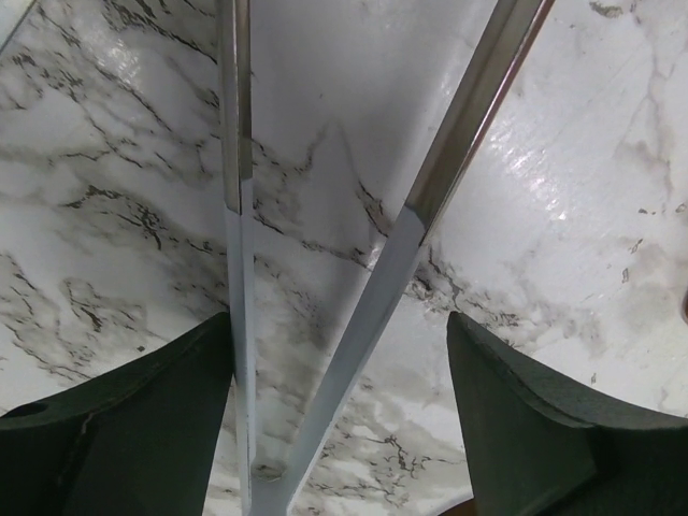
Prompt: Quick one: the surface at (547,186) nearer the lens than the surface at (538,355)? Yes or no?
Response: yes

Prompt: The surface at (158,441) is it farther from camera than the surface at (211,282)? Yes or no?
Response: no

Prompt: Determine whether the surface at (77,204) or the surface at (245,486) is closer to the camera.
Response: the surface at (77,204)

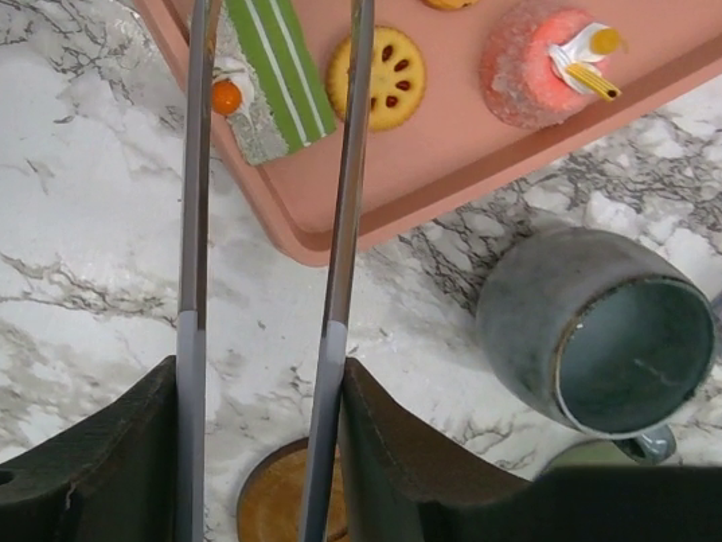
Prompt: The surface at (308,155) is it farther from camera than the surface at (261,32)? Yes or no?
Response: yes

